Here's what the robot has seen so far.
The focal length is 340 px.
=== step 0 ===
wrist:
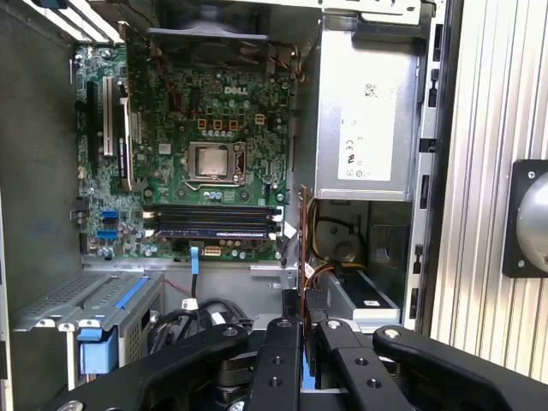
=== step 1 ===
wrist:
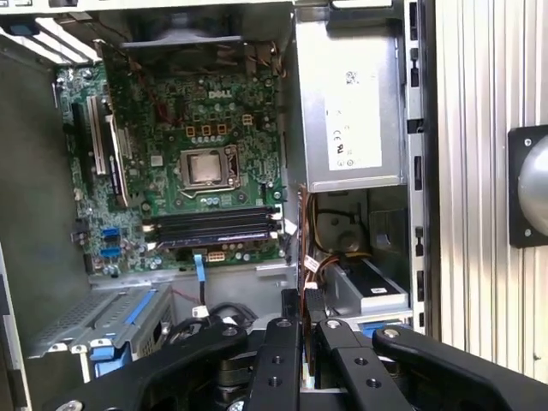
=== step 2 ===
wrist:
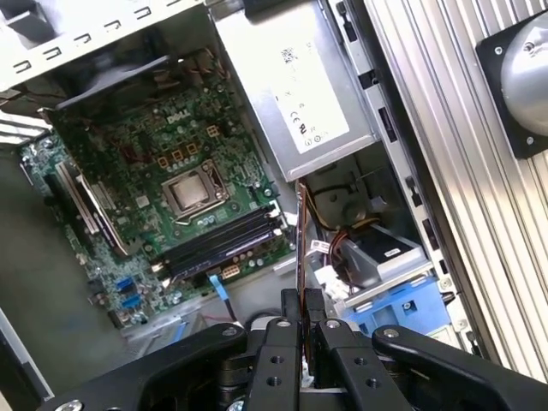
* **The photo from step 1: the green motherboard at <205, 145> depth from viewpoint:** 398 millimetres
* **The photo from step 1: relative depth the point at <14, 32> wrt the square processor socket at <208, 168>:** -140 millimetres
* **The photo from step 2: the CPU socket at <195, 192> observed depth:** 394 millimetres
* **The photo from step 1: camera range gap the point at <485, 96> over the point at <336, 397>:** 346 millimetres
